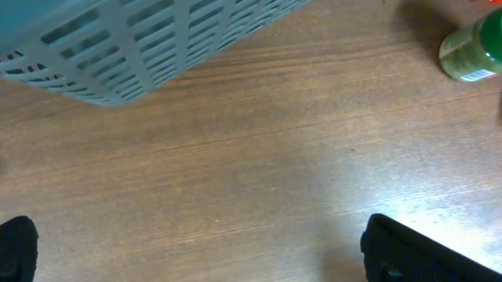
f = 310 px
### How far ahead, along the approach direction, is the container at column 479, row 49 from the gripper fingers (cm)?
About 26.5 centimetres

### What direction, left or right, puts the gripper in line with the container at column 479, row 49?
Right

